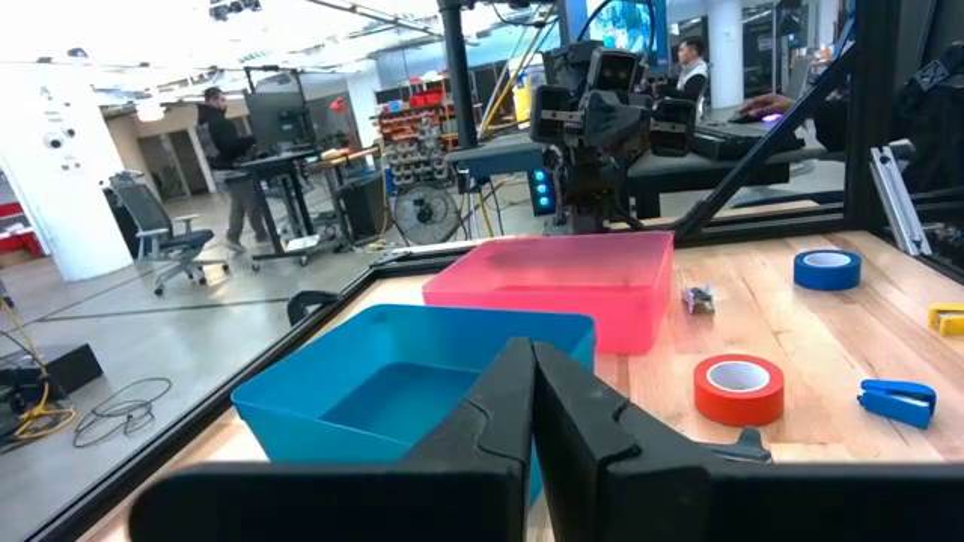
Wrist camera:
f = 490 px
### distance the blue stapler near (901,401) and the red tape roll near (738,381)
roughly 9.6 cm

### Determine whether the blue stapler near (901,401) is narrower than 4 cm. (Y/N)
Y

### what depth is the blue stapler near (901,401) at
roughly 31.9 cm

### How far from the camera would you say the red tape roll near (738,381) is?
roughly 37.0 cm

